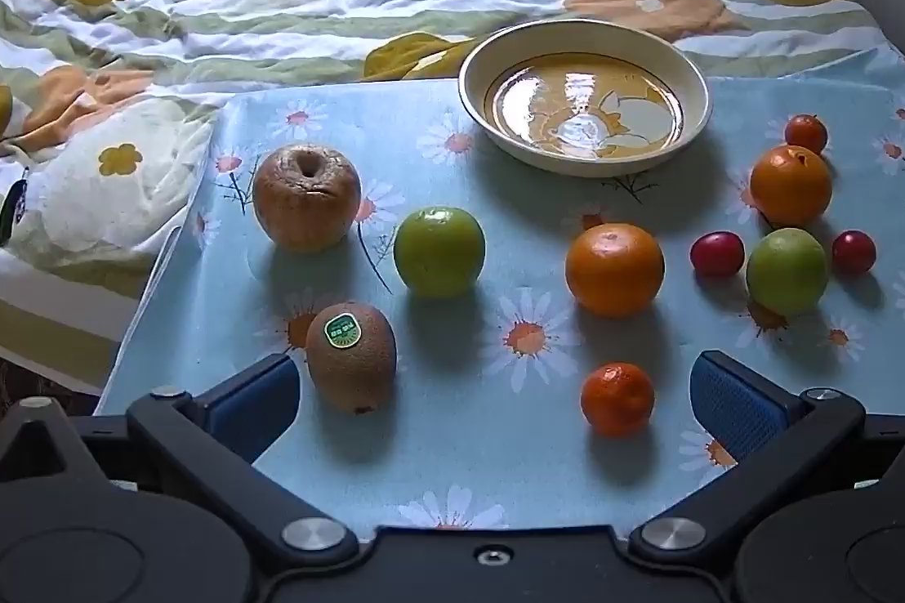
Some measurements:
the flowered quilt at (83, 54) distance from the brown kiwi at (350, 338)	1015mm
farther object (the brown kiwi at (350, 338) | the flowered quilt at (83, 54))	the flowered quilt
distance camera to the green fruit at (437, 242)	347mm
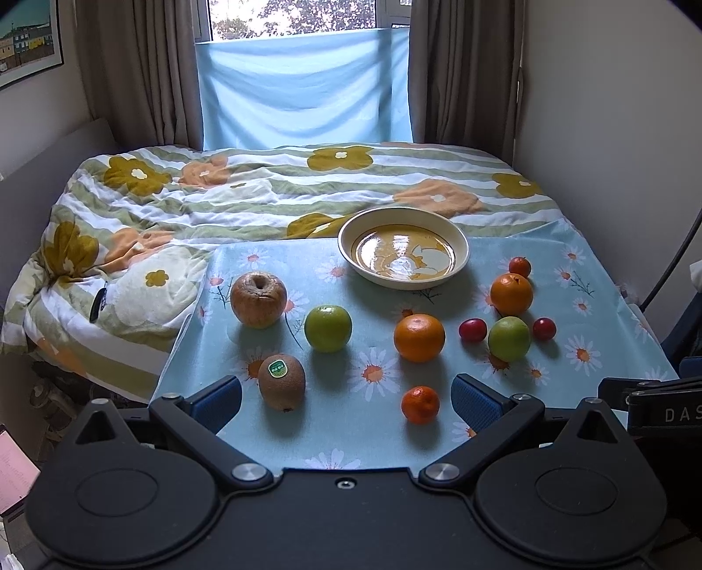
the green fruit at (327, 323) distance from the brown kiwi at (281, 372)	75mm
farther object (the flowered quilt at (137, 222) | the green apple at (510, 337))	the flowered quilt
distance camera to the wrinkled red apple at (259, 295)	373mm
